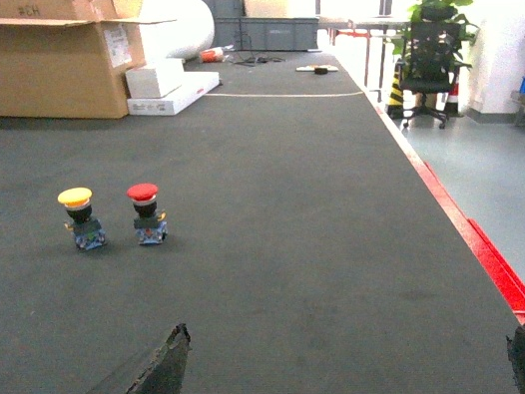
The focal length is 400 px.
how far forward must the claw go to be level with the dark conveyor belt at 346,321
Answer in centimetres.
Looks like 25.3 centimetres.
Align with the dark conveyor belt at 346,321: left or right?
Confirmed: right.
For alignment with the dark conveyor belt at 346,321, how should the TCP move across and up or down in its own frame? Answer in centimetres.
Move the gripper 2.6 centimetres right and 21.5 centimetres down.
